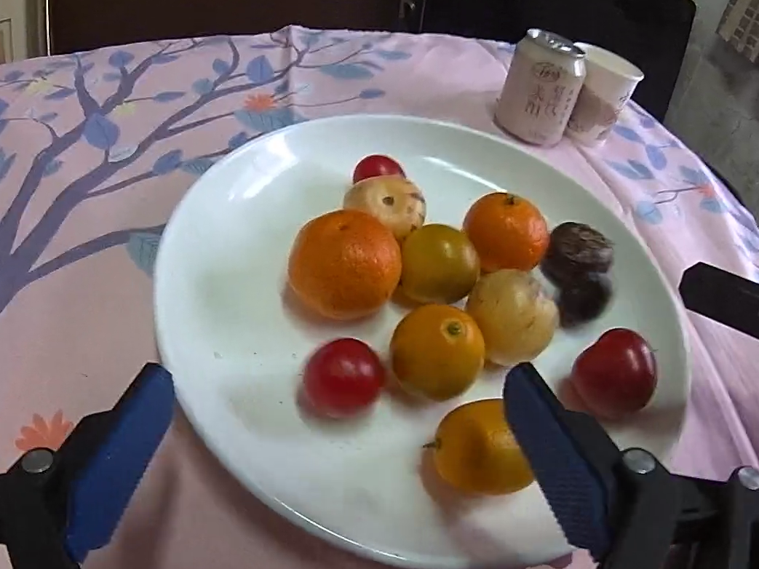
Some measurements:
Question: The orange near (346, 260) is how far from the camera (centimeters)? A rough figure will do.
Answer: 17

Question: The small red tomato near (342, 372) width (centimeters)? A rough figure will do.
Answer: 3

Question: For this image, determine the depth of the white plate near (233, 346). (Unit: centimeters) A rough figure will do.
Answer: 17

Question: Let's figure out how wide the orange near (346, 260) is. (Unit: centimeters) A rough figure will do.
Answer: 4

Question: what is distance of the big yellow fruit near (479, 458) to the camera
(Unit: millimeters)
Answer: 128

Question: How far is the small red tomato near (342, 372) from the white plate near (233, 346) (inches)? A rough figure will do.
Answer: 2

